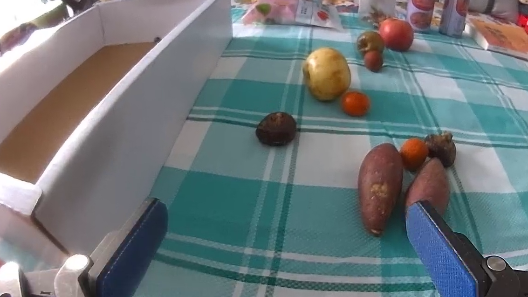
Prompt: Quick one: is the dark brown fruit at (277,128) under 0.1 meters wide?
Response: Yep.

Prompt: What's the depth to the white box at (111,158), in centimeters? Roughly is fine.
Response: Approx. 18 centimeters.

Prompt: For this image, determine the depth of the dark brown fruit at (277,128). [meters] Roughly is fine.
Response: Approx. 0.29 meters.

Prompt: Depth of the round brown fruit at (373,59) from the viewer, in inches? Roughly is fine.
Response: Approx. 17 inches.

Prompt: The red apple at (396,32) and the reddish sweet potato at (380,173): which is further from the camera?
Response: The red apple.

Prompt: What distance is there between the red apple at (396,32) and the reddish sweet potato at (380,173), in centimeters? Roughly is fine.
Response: Approx. 35 centimeters.

